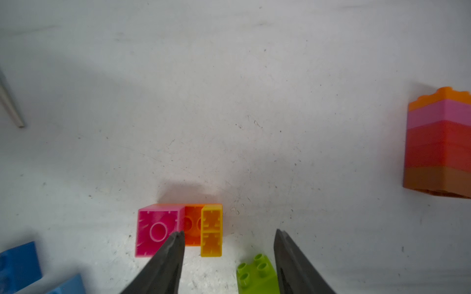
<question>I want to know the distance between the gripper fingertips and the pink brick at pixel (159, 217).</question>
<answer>0.07 m.</answer>
